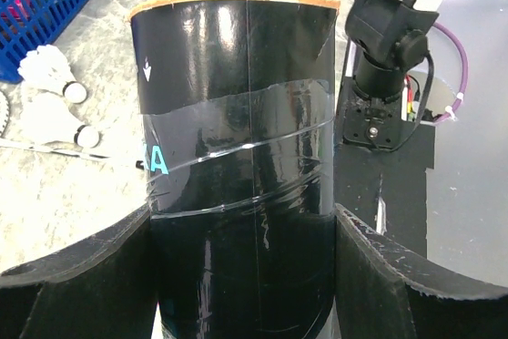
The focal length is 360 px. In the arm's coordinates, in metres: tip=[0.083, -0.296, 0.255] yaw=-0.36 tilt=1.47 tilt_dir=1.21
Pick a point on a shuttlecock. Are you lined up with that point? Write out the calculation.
Shuttlecock: at (46, 119)
Going straight down, the gripper lands at: (251, 209)
Gap right in the image ≈ -0.273 m
Gap up in the image ≈ 0.221 m
Image right, in the arm's axes = (cos(yaw), sin(yaw)) = (cos(-0.36), sin(-0.36)) = (0.936, -0.352)
Image up, in the arm's axes = (-sin(yaw), cos(yaw)) = (0.352, 0.936)
Move = gap right · image right + gap up · image up = -0.273 · (0.936, -0.352) + 0.221 · (0.352, 0.936) = (-0.178, 0.303) m
Goal = tip + move = (0.083, -0.296) + (-0.178, 0.303) = (-0.095, 0.007) m
Length of the move = √((-0.178)² + 0.303²) = 0.351 m
Lined up (within 0.02 m)? 0.351 ≥ 0.02, so no
